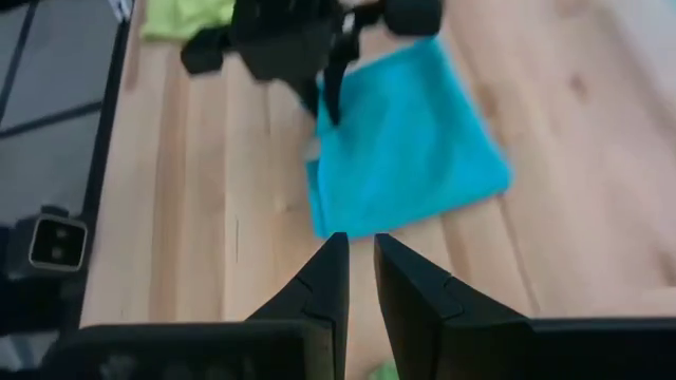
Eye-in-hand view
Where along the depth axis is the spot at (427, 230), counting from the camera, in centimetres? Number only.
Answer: 25.5
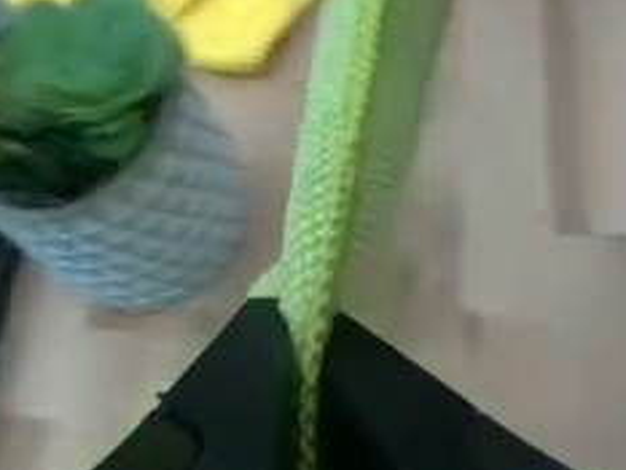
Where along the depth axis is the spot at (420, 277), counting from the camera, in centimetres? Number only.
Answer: 47.6
